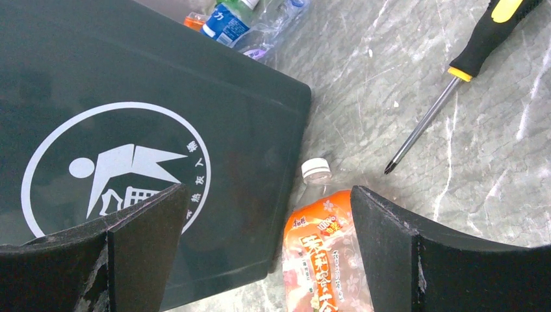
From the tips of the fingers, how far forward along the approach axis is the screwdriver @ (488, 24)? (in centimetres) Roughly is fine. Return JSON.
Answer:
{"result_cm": 12}
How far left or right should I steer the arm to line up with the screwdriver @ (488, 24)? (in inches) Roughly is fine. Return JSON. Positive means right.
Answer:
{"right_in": 6}
